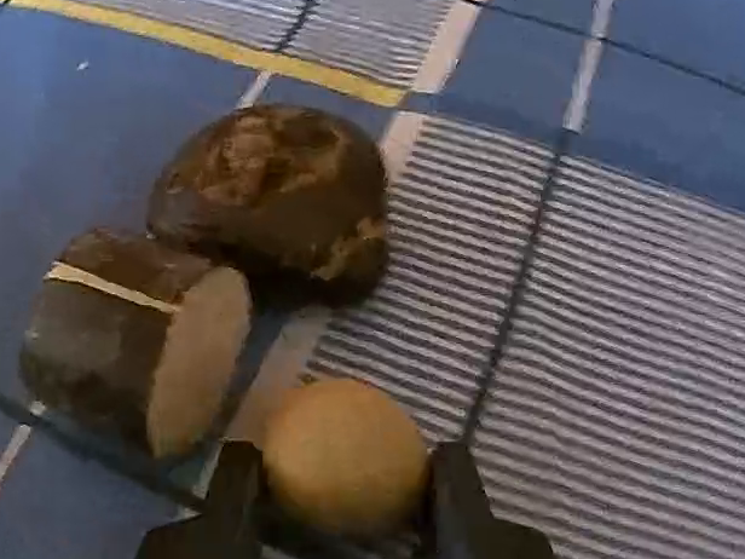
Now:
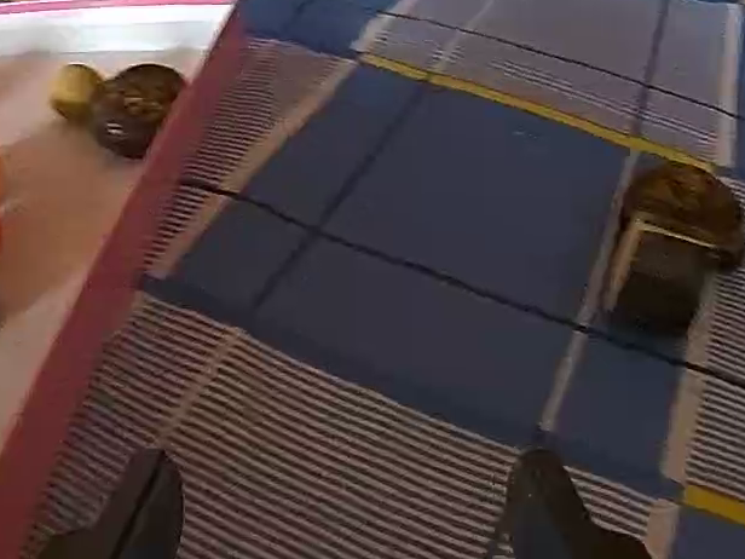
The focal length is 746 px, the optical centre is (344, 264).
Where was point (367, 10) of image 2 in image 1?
out of view
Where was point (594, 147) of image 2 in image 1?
[198, 75]
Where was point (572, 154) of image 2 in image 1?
[154, 93]
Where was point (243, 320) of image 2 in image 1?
out of view
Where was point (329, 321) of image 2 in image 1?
out of view
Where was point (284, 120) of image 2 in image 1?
out of view
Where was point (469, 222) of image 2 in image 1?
out of view
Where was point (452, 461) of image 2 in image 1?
out of view
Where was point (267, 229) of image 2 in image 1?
out of view
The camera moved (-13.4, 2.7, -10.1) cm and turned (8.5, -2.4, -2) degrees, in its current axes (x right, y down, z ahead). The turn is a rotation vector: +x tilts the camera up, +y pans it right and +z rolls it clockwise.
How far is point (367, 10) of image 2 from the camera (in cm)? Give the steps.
In image 1: out of view, so can't triangulate
Depth by eye ≈ 36.9 cm
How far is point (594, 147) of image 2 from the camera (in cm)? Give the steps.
In image 1: (198, 75)
Lens distortion: too large to triangulate
Depth by eye ≈ 29.5 cm
